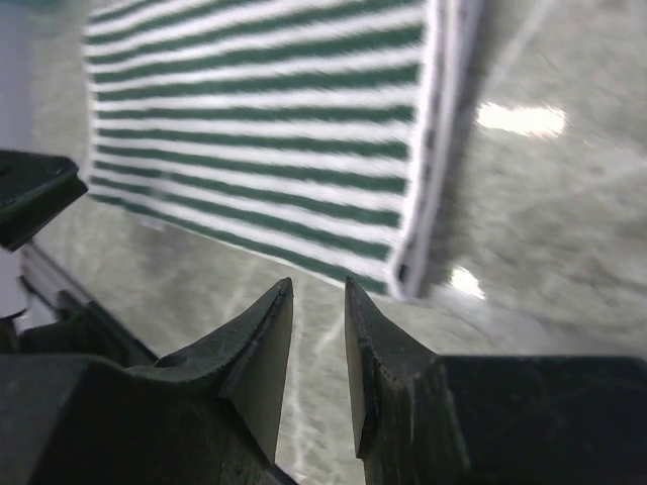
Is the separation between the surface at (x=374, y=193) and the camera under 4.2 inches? Nope.
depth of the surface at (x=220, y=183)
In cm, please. 28.2 centimeters, roughly.
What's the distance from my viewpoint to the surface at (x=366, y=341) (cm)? I'd say 8.8 centimeters.
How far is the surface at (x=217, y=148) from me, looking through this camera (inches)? Its depth is about 11.0 inches.
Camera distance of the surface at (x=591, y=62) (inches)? 5.9 inches, roughly.
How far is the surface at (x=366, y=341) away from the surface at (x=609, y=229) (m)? About 0.119 meters, straight-line.
